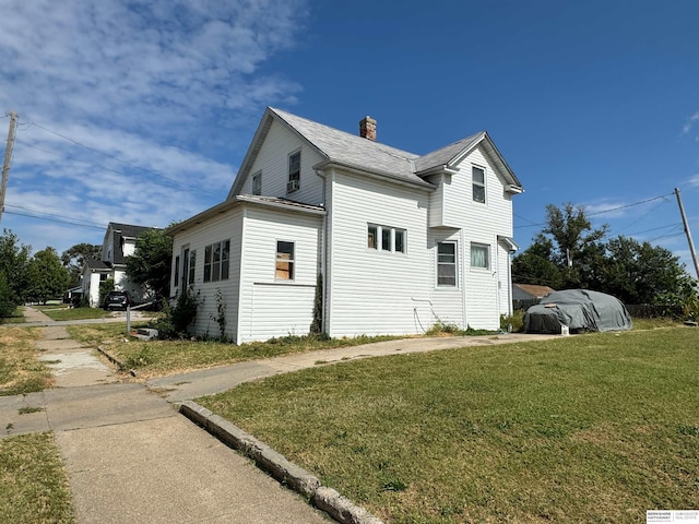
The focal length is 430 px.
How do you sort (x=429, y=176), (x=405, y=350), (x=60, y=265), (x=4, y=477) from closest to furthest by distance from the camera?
(x=4, y=477)
(x=405, y=350)
(x=429, y=176)
(x=60, y=265)

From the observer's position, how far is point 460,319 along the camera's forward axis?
54.1 ft

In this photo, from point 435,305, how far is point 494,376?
9.06 m

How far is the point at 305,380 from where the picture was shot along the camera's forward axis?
7.76m

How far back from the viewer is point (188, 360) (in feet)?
33.4

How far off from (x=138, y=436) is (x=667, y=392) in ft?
22.6

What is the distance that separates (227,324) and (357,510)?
10.5m

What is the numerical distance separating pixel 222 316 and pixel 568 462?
1110 cm

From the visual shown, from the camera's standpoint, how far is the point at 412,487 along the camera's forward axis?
346cm

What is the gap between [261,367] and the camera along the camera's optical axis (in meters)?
9.54

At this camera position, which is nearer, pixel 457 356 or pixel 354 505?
pixel 354 505

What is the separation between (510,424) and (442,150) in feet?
50.7

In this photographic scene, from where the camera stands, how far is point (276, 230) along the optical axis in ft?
43.4

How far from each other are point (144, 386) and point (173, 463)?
409 cm

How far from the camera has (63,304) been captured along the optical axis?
58.9 m

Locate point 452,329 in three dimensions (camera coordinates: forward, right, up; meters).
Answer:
(16.22, 3.87, -2.52)

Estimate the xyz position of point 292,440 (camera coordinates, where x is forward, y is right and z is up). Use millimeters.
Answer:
(4629, -613, -1909)

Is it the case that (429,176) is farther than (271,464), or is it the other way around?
(429,176)

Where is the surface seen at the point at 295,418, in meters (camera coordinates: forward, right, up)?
(5.41, -0.68, -1.96)

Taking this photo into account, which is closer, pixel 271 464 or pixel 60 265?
pixel 271 464

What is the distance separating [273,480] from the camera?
3934mm

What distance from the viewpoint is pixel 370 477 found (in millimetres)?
3662

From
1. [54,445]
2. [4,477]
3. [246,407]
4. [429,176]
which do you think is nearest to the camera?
[4,477]
